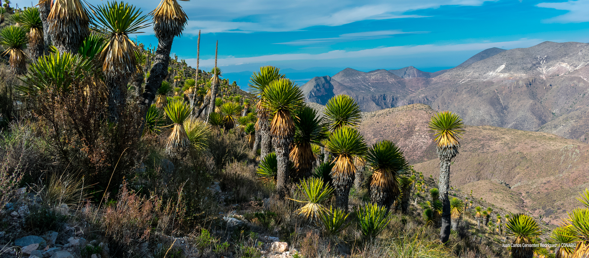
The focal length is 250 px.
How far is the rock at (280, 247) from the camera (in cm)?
441.4
